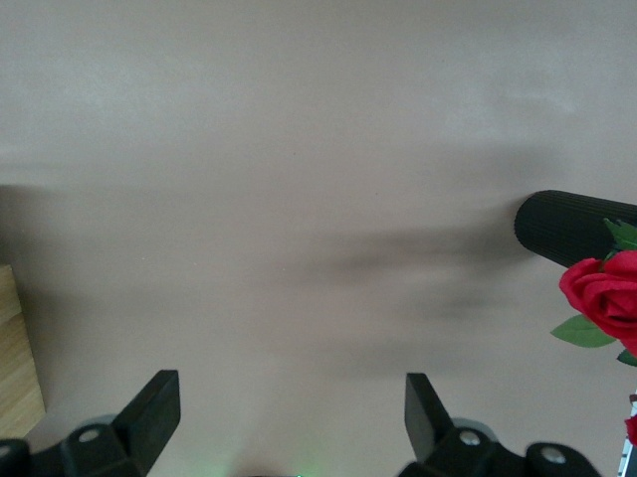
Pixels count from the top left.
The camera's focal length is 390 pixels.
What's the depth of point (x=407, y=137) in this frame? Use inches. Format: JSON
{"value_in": 21.5}

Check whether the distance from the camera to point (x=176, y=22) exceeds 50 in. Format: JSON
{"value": false}

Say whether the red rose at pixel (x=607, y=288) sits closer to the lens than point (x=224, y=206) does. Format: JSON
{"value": true}

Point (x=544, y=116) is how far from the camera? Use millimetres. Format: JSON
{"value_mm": 547}

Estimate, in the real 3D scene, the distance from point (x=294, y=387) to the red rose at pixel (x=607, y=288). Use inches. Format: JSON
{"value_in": 20.1}

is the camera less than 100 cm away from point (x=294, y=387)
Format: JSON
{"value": true}

